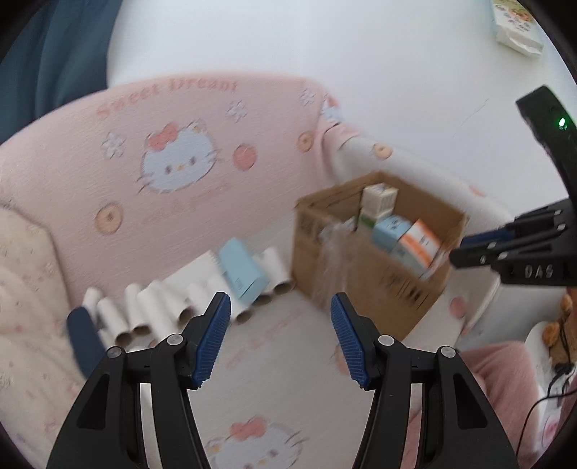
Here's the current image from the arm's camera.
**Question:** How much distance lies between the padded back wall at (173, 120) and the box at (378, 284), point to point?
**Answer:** Looks like 501 mm.

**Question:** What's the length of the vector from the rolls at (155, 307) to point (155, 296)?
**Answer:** Looks like 21 mm.

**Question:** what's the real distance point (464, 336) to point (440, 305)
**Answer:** Roughly 103 mm.

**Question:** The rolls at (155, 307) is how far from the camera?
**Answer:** Roughly 317 mm.

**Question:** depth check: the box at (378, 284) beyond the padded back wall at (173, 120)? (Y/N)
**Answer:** N

